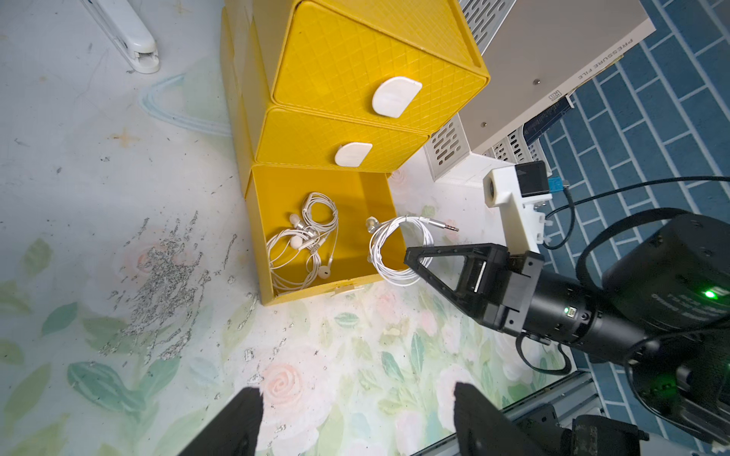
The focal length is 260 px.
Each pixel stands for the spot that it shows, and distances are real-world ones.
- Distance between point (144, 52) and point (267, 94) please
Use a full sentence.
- The direct distance between point (144, 52) and point (267, 94) works out to 0.214 m.
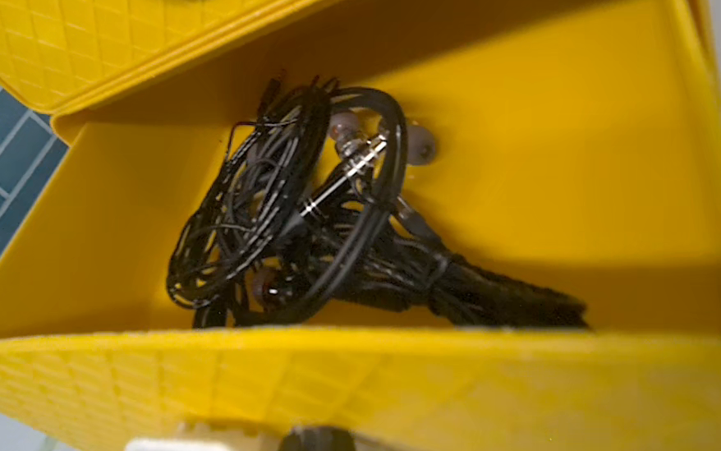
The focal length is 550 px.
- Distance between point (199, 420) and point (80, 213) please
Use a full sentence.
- The direct distance between point (199, 420) and point (80, 213) works out to 0.111 m.
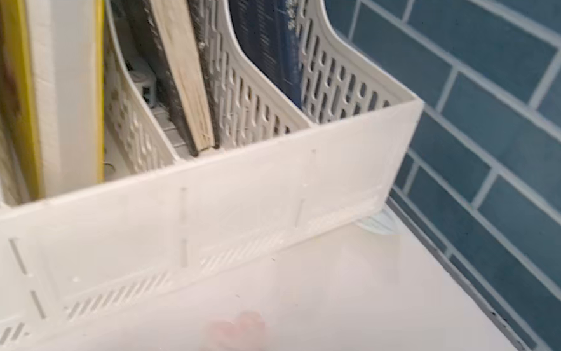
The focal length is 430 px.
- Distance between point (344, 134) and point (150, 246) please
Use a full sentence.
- The direct distance between point (344, 134) and point (150, 246) works out to 0.126 m.
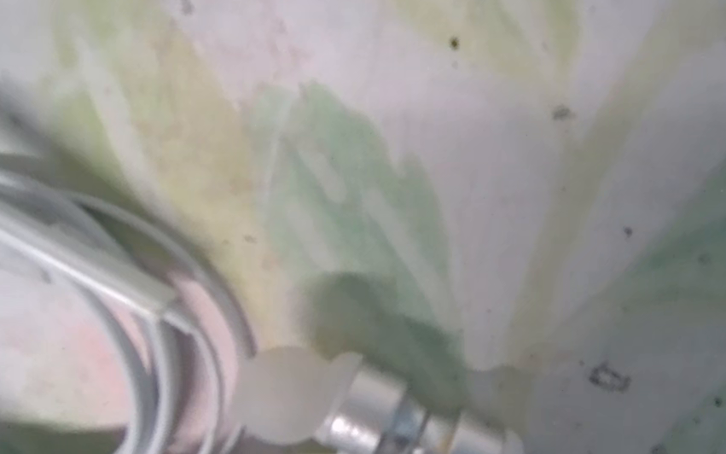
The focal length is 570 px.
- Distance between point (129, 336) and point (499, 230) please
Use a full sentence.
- The direct distance between point (129, 336) and point (499, 230) works out to 0.057 m.
